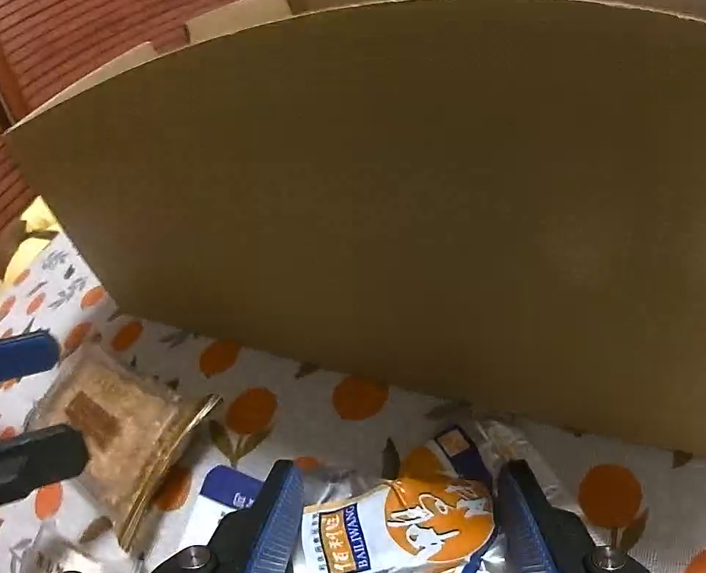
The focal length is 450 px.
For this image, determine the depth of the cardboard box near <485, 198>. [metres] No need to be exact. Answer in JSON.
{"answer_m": 0.08}

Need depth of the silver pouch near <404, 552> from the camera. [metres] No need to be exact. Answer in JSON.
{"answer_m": 0.10}

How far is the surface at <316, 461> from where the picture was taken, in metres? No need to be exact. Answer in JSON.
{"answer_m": 0.14}

